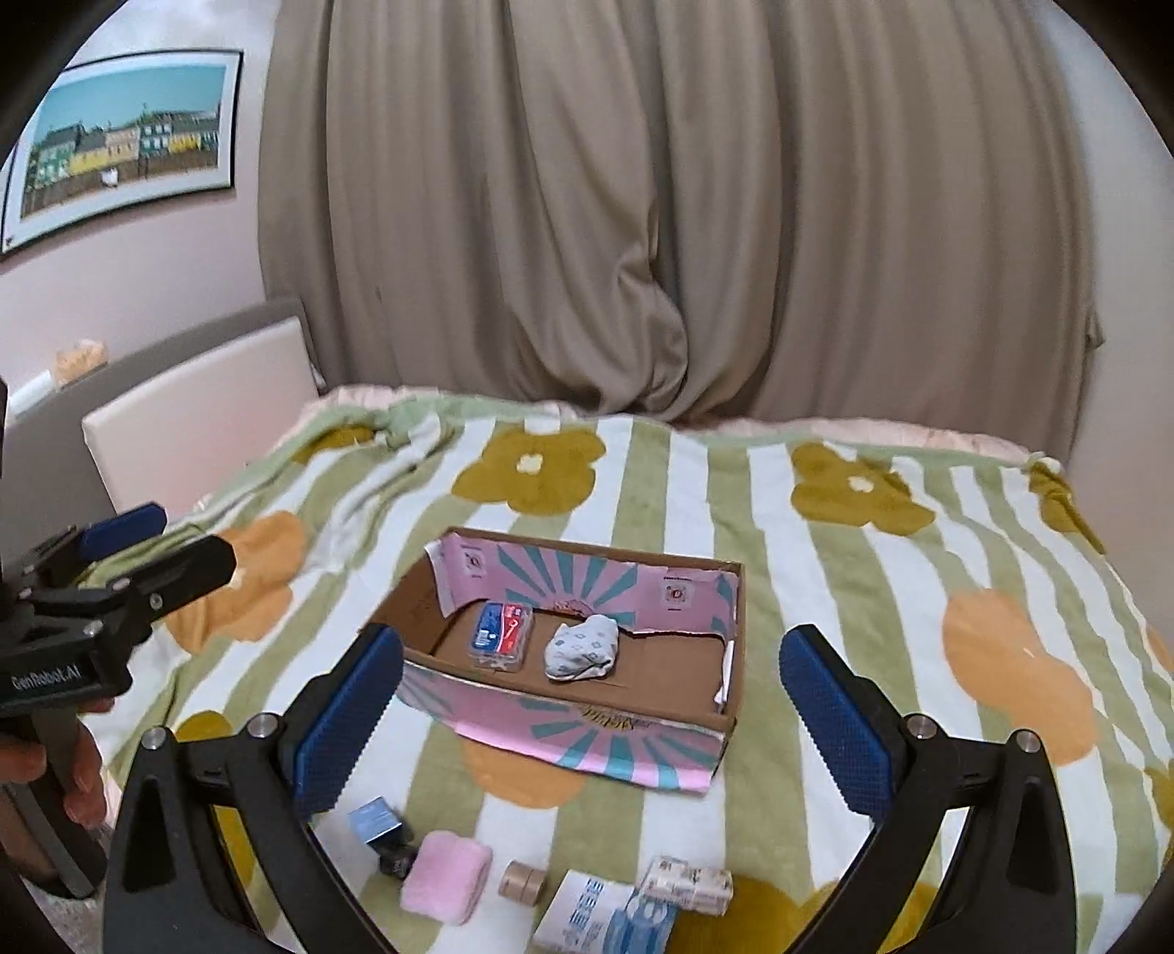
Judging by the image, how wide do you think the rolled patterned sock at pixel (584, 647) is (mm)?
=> 67 mm
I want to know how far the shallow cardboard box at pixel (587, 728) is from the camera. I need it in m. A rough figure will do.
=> 0.30 m
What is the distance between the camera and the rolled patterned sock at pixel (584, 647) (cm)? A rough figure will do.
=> 40 cm
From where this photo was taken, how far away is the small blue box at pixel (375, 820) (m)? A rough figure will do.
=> 0.26 m
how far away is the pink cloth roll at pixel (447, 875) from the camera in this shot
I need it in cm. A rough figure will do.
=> 23 cm
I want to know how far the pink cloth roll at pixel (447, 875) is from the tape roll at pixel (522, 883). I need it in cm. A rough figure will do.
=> 6 cm
